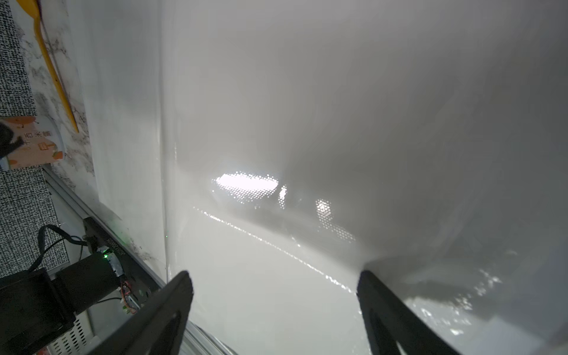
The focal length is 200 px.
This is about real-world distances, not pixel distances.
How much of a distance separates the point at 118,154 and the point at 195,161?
13.6 centimetres

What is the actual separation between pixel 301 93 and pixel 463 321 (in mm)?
128

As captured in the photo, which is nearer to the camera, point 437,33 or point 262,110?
point 437,33

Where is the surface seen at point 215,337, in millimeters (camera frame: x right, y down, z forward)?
(-68, 174, 223)

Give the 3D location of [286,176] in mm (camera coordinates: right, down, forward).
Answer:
(6, 2, 111)

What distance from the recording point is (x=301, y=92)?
0.303ft

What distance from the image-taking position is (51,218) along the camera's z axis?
0.486 meters

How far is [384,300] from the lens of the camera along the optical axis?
74 millimetres

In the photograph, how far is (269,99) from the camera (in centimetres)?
10.0

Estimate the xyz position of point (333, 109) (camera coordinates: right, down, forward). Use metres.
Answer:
(0.025, -0.026, 0.089)

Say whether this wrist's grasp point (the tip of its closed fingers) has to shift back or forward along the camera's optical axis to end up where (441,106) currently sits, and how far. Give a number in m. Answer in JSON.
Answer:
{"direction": "back", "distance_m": 0.021}

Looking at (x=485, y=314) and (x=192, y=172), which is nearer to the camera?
(x=485, y=314)

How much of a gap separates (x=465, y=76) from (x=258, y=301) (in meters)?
0.173

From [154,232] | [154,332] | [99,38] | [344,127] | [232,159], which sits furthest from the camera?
[154,232]

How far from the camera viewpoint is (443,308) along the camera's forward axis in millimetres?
98

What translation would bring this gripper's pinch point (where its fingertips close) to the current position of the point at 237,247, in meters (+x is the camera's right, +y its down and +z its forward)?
(-0.030, 0.001, 0.053)

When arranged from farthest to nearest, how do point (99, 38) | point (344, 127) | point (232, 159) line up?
point (99, 38)
point (232, 159)
point (344, 127)

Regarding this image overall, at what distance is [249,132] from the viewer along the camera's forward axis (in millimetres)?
111

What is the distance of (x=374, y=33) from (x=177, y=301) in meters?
0.128

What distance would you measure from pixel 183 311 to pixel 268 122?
9.1 cm

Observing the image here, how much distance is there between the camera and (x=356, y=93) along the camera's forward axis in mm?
84

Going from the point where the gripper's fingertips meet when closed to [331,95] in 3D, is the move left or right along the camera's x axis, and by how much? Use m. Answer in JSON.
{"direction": "right", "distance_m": 0.024}

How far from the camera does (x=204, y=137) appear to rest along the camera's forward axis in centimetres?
13.0

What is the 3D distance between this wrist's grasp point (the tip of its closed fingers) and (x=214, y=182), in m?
0.076

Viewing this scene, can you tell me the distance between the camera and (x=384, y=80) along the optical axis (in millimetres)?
79

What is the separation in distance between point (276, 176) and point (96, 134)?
25.8 centimetres
